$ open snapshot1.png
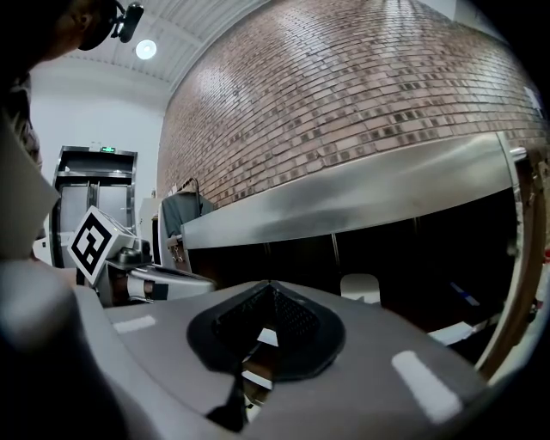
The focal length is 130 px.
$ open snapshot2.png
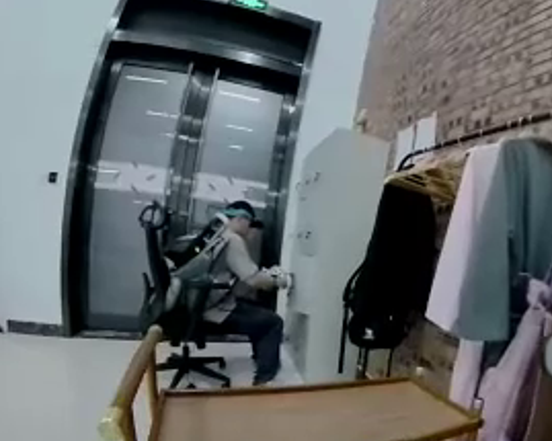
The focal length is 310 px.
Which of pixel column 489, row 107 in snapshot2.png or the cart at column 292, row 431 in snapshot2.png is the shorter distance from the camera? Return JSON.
{"value": "cart at column 292, row 431 in snapshot2.png"}
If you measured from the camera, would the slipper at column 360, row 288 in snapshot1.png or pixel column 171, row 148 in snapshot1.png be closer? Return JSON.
{"value": "slipper at column 360, row 288 in snapshot1.png"}
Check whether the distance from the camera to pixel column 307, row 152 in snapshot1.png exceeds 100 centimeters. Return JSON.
{"value": false}
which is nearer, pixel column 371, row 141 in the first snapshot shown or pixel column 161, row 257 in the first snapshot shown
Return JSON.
{"value": "pixel column 371, row 141 in the first snapshot shown"}
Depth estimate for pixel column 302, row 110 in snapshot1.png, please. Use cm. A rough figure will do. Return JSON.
{"value_cm": 66}
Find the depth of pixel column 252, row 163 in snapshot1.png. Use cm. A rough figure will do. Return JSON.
{"value_cm": 88}
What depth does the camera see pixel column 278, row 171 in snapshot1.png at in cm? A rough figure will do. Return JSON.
{"value_cm": 77}
